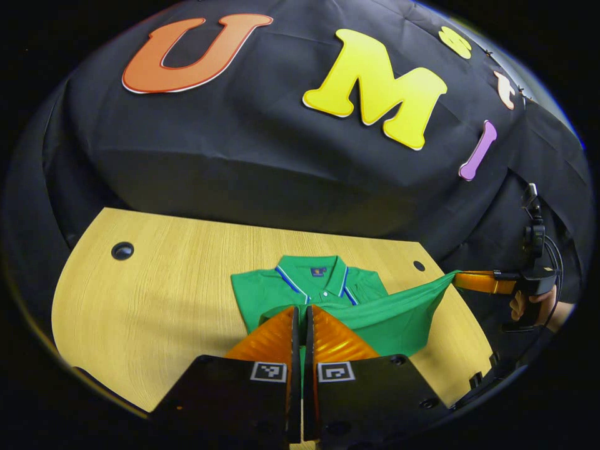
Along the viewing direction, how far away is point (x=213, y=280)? 31.5 cm
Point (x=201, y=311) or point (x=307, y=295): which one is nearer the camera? Point (x=201, y=311)
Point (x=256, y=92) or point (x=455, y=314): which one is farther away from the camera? Point (x=455, y=314)
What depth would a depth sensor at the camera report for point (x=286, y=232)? 50.4 cm
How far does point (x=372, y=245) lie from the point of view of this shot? 57.3 cm
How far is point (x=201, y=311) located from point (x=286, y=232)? 30.5 cm
